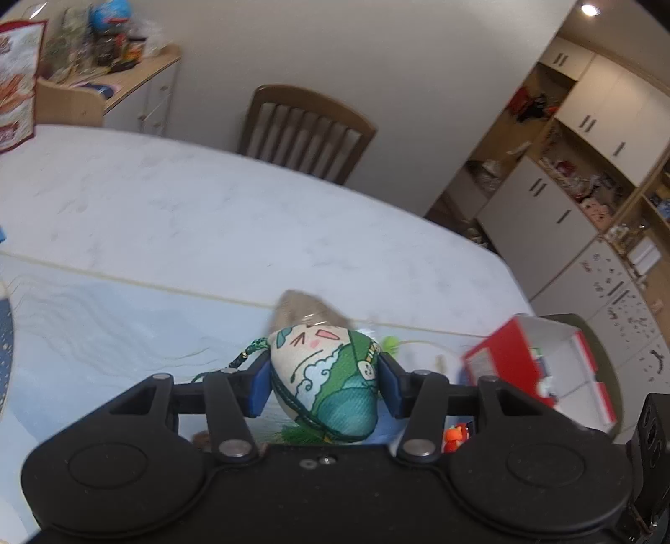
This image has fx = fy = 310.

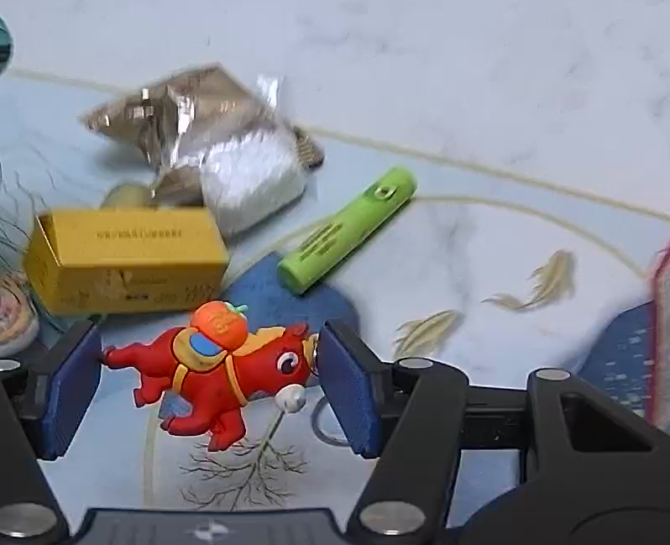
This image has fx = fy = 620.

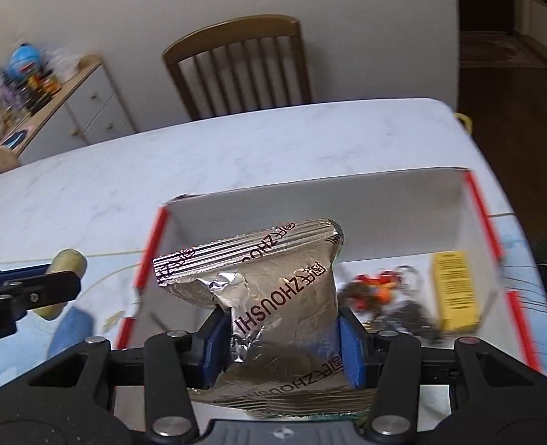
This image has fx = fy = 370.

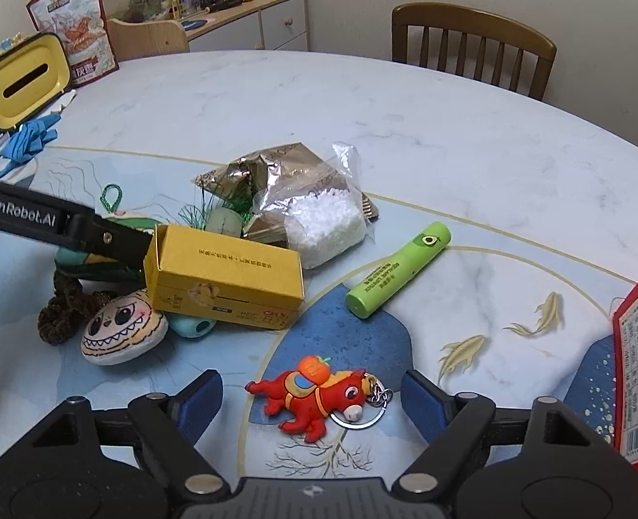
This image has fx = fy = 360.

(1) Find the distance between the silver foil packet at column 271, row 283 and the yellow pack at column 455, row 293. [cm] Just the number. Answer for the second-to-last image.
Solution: 22.5
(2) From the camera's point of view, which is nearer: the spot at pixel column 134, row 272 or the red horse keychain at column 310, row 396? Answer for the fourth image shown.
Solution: red horse keychain at column 310, row 396
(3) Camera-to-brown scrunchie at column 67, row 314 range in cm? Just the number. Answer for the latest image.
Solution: 18.9
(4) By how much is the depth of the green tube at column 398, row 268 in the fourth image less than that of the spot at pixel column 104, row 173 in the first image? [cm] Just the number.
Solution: 14.8
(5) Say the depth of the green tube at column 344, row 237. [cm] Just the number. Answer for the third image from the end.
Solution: 27.8
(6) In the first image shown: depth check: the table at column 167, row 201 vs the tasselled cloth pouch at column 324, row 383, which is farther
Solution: table
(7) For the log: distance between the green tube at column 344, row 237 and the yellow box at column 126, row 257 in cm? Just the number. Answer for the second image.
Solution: 9.7
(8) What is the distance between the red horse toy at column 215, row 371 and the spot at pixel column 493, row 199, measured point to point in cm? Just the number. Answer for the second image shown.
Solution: 20.9
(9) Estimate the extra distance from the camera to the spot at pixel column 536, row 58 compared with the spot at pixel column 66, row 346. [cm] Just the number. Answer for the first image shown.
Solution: 64.8
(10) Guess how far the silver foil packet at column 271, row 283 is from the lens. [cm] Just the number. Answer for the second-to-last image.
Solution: 13.1
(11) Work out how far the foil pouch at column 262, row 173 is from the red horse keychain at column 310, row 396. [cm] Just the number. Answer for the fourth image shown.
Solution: 13.1
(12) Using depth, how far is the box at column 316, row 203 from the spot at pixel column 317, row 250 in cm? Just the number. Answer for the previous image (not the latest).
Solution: 19.2
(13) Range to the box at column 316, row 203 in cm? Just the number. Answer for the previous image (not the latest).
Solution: 32.6
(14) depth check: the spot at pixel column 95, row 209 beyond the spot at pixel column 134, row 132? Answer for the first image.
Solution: no
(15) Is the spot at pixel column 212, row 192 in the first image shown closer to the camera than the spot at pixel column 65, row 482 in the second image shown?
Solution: no
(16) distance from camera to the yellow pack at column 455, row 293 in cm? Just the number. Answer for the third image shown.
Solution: 28.8
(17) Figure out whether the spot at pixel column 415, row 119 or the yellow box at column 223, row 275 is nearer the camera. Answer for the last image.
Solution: yellow box at column 223, row 275
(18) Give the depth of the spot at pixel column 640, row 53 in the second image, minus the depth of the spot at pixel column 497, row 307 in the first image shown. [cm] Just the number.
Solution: -17.9
